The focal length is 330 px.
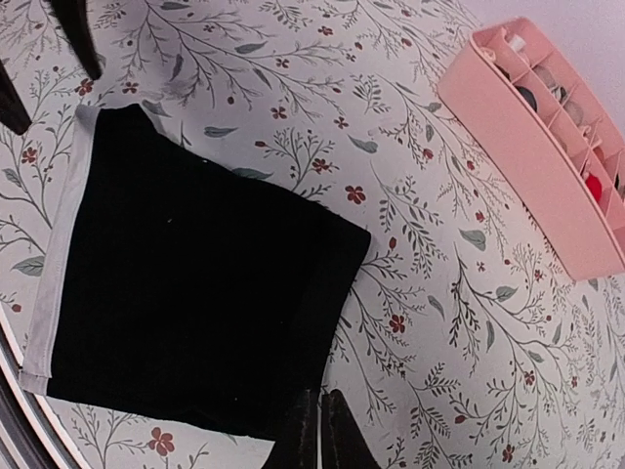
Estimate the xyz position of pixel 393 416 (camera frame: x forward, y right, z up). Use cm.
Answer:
(21.1, 5.7, -13.4)

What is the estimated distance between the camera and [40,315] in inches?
5.93

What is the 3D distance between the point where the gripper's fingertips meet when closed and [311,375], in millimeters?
111

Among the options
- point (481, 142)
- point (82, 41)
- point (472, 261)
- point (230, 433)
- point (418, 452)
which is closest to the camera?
point (82, 41)

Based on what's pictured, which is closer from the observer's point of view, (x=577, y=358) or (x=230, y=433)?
(x=230, y=433)

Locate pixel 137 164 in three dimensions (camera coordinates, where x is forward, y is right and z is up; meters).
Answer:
(0.204, -0.122, 0.046)

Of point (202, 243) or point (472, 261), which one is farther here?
point (472, 261)

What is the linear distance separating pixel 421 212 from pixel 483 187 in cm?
9.1

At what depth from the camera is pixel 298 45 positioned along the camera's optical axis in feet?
0.976

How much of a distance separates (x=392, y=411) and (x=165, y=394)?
0.155 meters

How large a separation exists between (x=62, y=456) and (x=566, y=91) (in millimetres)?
673

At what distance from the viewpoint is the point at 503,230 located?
29.3cm

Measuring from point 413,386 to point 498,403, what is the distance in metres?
0.096

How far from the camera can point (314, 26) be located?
314mm

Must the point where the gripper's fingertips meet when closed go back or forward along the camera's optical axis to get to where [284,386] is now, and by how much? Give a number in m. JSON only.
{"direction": "forward", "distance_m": 0.097}

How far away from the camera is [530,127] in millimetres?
252

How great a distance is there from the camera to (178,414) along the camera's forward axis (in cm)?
16.6

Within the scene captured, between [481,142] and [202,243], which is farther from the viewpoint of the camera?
[481,142]

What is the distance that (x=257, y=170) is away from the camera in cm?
24.3

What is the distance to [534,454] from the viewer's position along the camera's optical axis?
22.8 cm

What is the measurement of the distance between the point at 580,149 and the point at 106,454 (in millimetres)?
538

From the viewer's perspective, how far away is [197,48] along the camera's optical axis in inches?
10.46

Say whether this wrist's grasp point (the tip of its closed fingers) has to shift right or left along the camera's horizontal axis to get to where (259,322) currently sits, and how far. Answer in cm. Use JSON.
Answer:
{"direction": "left", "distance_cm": 3.5}

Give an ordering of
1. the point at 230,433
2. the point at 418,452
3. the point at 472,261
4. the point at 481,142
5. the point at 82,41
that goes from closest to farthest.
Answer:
the point at 82,41 < the point at 230,433 < the point at 418,452 < the point at 472,261 < the point at 481,142

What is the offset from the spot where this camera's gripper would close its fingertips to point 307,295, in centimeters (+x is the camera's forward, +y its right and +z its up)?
(11.7, -0.6, 1.2)

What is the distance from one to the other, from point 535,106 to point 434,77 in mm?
127

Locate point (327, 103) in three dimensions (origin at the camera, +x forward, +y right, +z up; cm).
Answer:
(28.1, 1.2, 11.5)
